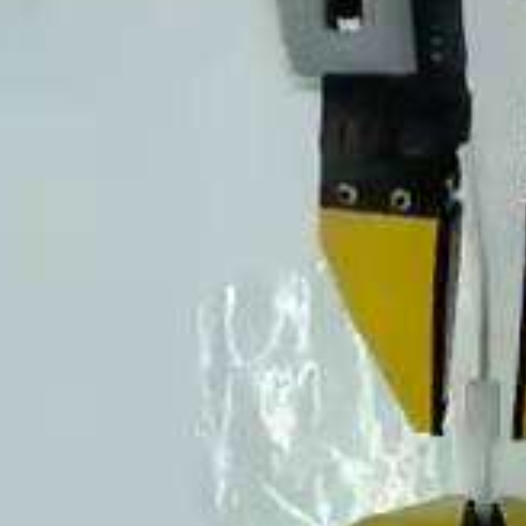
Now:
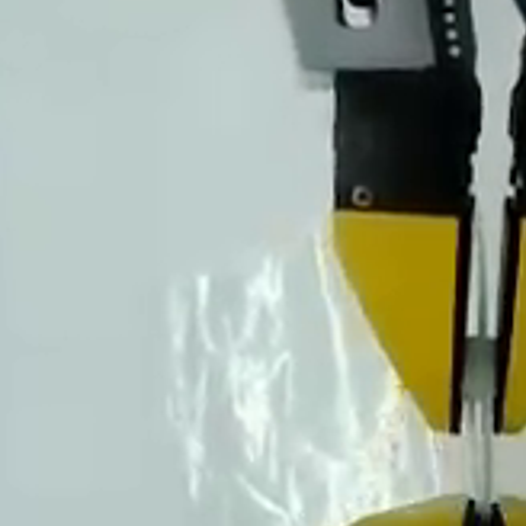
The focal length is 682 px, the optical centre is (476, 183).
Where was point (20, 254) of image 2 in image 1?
[42, 267]
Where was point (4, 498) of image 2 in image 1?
[26, 509]
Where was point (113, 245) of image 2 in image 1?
[136, 257]
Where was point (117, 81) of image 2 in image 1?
[138, 96]
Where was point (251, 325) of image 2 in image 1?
[276, 337]
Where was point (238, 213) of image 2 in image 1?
[262, 225]
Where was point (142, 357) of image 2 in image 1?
[166, 369]
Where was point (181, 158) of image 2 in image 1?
[204, 172]
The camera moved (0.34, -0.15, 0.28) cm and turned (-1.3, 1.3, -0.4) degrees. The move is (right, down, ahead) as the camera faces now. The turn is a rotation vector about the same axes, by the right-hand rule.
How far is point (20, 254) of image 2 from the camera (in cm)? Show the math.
In image 1: (42, 267)
Lens distortion: too large to triangulate
Depth ≈ 35.1 cm
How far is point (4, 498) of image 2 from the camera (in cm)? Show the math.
In image 1: (26, 509)
Lens distortion: too large to triangulate
Depth ≈ 26.2 cm
